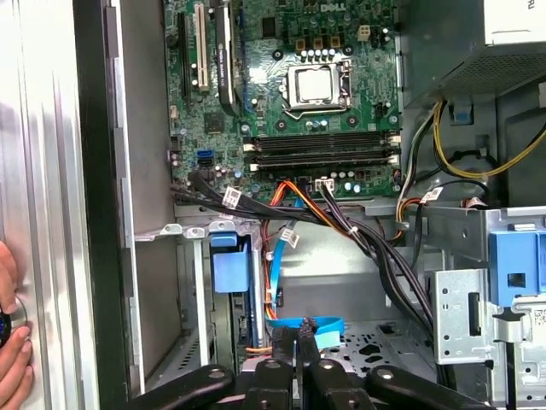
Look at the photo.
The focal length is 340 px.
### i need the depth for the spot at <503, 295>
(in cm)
20.4

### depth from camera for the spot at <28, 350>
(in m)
0.384

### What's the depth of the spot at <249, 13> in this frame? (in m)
0.356

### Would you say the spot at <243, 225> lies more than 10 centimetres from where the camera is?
yep

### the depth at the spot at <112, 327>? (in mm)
209

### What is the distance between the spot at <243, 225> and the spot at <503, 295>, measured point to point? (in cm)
17.8

